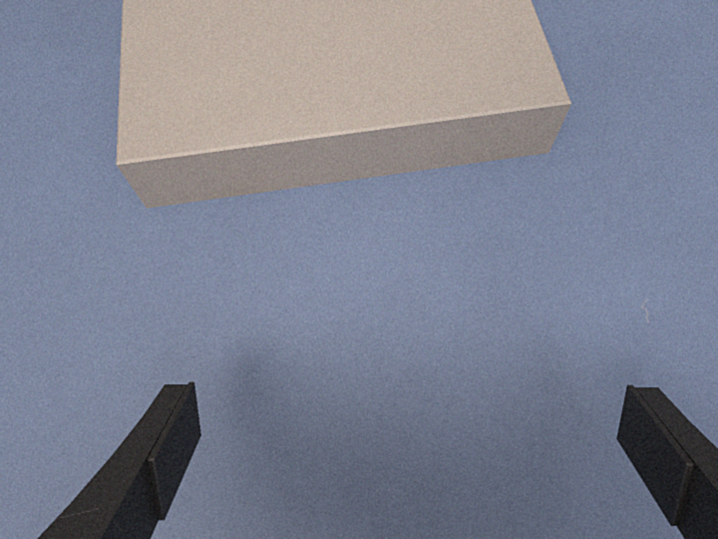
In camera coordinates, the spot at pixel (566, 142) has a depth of 214 mm.
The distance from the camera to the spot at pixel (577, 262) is 194 mm.
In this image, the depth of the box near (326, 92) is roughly 191 mm.
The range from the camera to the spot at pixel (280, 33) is 203 mm.
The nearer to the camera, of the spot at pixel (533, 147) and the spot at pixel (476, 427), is the spot at pixel (476, 427).
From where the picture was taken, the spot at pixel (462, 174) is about 210 mm away.
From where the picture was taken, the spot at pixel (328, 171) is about 202 mm away.
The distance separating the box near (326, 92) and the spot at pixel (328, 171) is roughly 27 mm.
